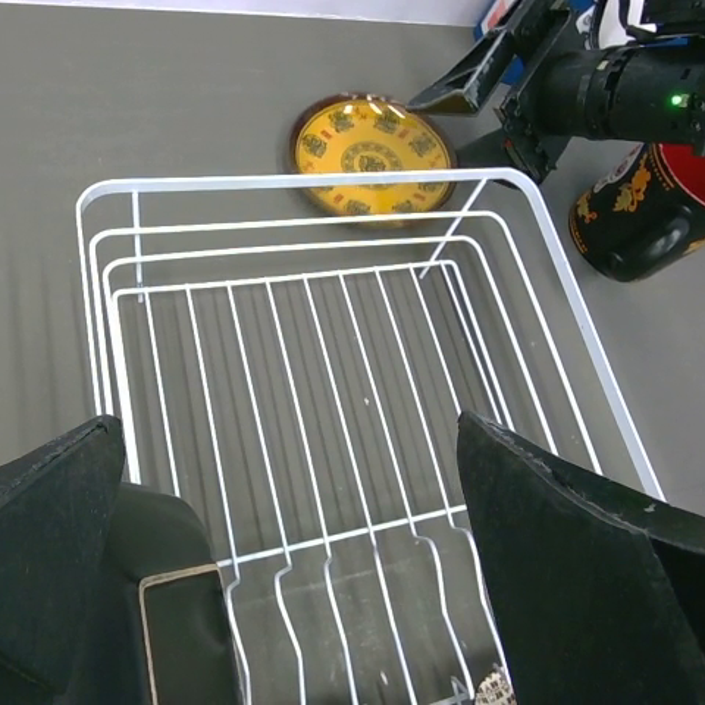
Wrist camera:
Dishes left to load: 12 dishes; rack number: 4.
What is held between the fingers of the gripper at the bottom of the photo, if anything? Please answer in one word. Nothing
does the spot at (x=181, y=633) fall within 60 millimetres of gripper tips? No.
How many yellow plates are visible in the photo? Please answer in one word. One
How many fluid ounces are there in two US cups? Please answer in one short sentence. There are 16 US fluid ounces in two US cups.
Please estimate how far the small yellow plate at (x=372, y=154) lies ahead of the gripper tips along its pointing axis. Around 398 millimetres.
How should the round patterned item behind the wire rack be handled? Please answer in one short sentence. Grip it gently by the rim and keep it level, as it may be breakable.
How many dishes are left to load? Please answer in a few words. 12 dishes
